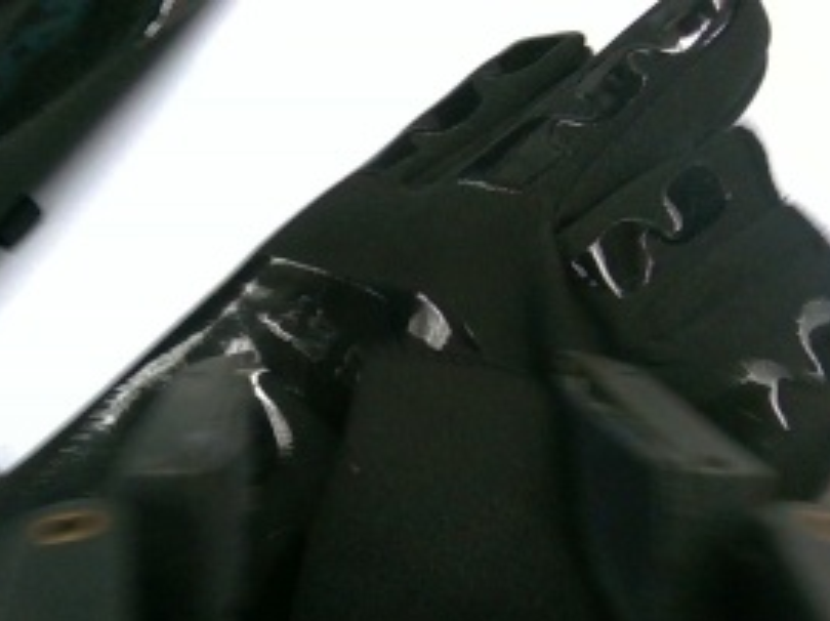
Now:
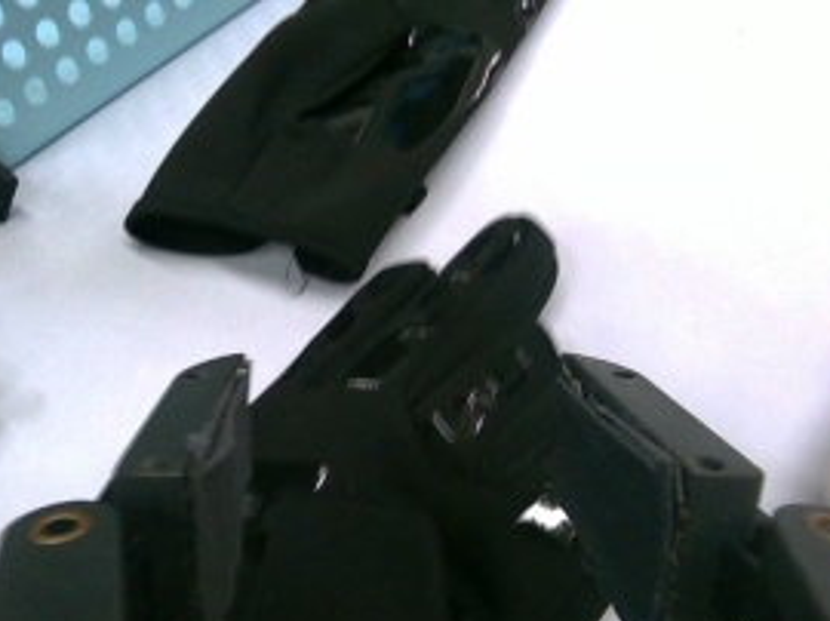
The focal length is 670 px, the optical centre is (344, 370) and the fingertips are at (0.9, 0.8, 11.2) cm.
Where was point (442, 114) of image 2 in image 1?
[75, 72]
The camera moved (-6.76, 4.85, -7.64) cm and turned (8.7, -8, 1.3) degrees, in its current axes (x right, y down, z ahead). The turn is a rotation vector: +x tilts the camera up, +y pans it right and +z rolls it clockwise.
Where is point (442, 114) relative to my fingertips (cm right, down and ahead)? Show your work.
Match in image 1: (75, 72)
Lens distortion: small
With the camera's turn undone = (75, 72) rotated by (-8.7, 8, -1.3) degrees = (184, 201)
Disparity in x = 184 - 442 = -258 px
Pixels from centre = 184 - 344 = -160 px
Depth = (focal length * move right - pixels from centre * move ahead) / disparity = (670 * (-6.76) - (-160) * (-7.64)) / (-258) = (-4529.2 - 1222.4) / (-258) = -5751.6 / (-258) = 22.3 cm
Right of the camera = (x - centre x) * depth / focal length = (442 - 344) * 22.3 / 670 = 3.3 cm
Down from the camera = (y - centre y) * depth / focal length = (114 - 370) * 22.3 / 670 = -8.5 cm
From the fingertips = (right, down, depth) - fingertips = (3.3, -8.5, 22.3) - (0.9, 0.8, 11.2) = (2.4, -9.3, 11.1) cm
Between the fingers? no
